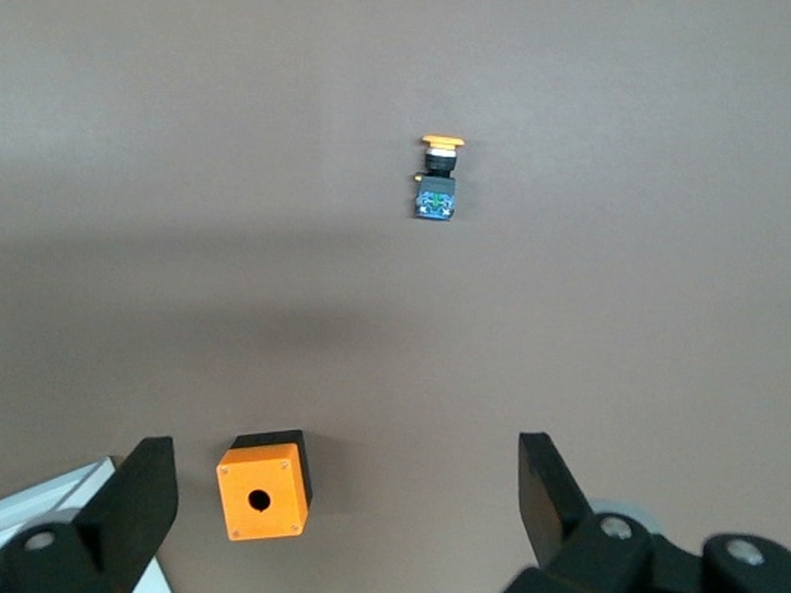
To bring the tool in line with the orange cube at pixel [261, 488], nudge it left.
For the fingertips to be even with the orange cube at pixel [261, 488], the arm must advance 36.1 centimeters.
